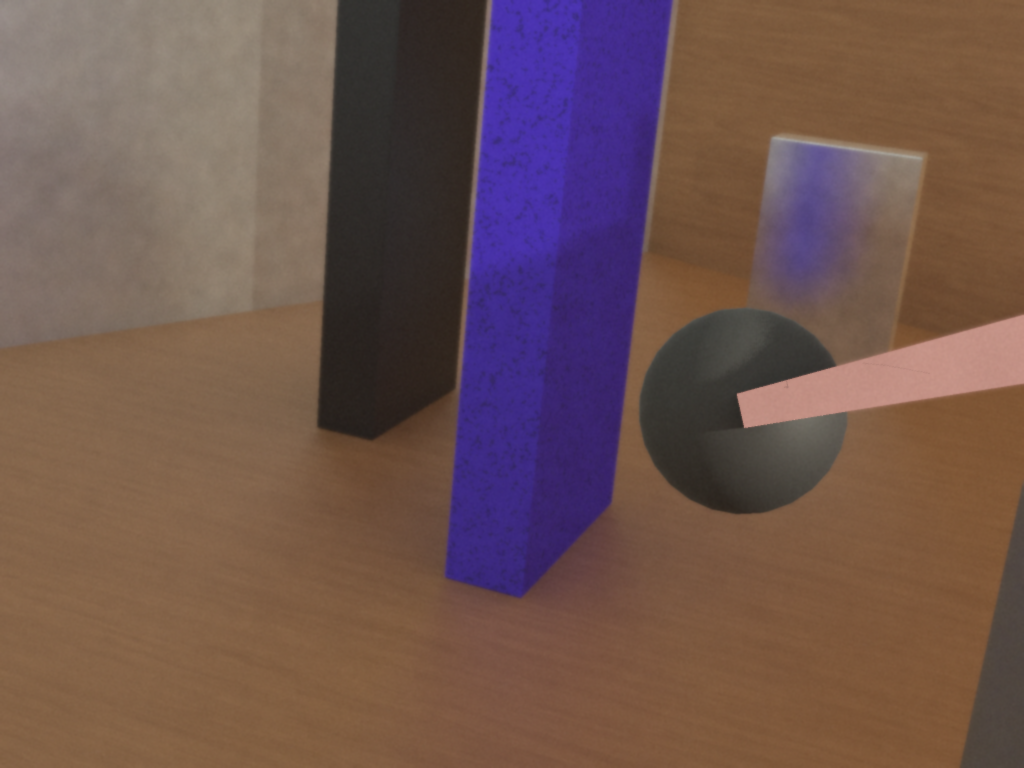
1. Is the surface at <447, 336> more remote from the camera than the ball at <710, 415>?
Yes
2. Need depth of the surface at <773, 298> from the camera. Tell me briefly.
The surface at <773, 298> sits 3.61 m from the camera.
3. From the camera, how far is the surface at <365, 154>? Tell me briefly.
The depth of the surface at <365, 154> is 2.80 m.
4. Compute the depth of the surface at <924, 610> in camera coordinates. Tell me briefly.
The camera sees the surface at <924, 610> at a depth of 2.43 m.
